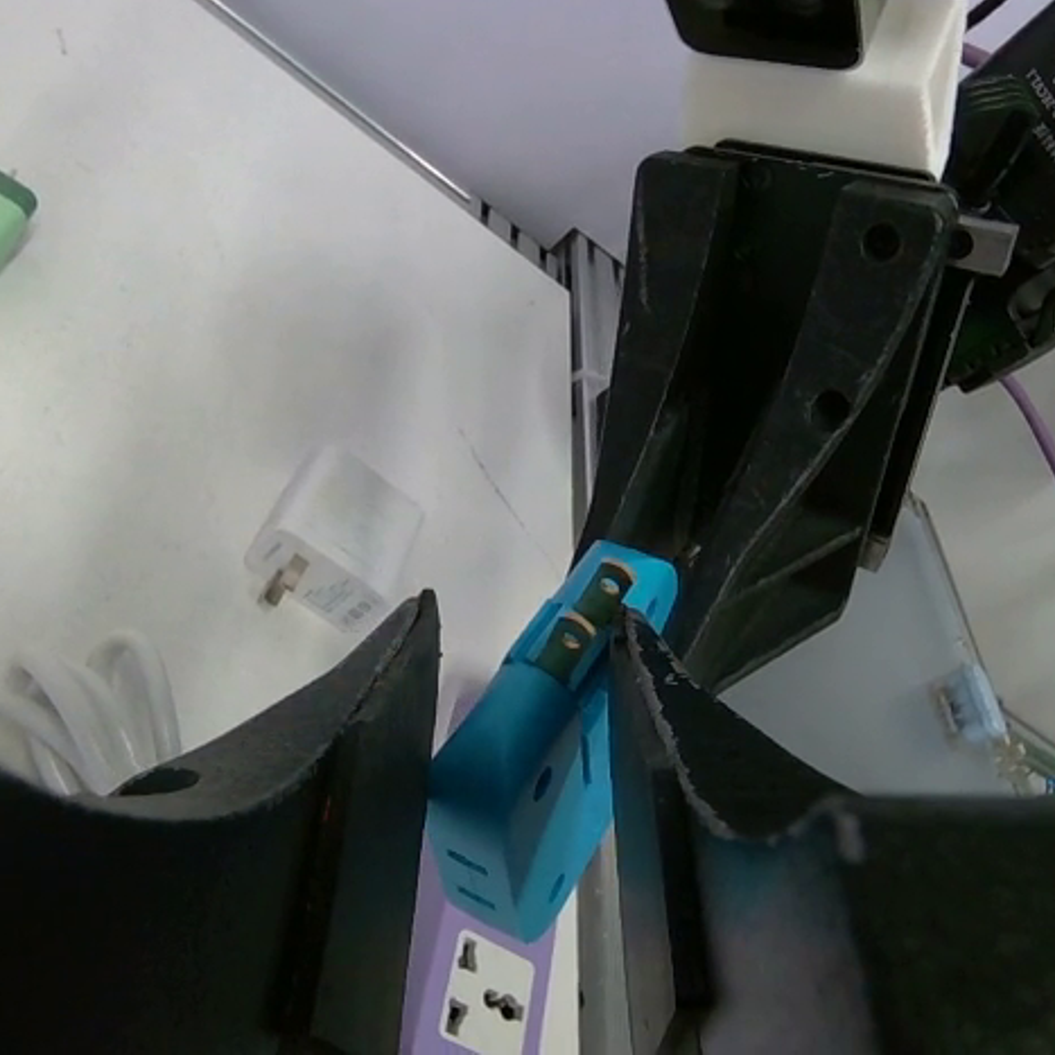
Q1. narrower than 36 millimeters, the white plug at x=330, y=547? Return a boolean.
A1. False

Q2. How far does the camera sit from the white plug at x=330, y=547 in millimetres? Number only.
A2. 337

Q3. Which is more close to camera, the purple power strip at x=432, y=958 or the blue plug at x=522, y=812?
A3. blue plug

Q4. What's the spatial distance between the blue plug at x=522, y=812 and the white plug at x=330, y=547 in millimetres? Number only.
A4. 219

